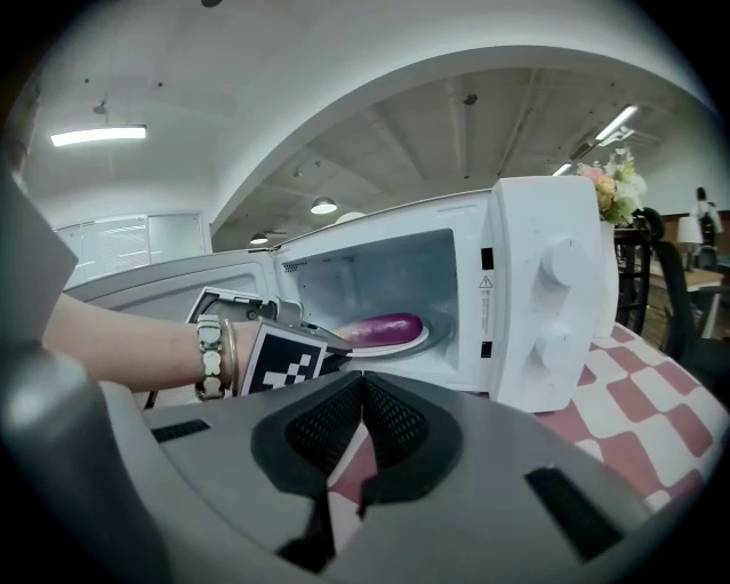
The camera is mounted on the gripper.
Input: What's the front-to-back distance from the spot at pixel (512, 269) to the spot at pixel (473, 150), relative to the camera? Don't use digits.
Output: Eight feet
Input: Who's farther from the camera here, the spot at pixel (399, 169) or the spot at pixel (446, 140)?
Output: The spot at pixel (399, 169)
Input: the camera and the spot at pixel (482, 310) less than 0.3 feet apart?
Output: No
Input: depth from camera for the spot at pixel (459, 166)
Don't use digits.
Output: Eleven feet
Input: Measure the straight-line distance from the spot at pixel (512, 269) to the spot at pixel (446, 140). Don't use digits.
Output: Thirteen feet
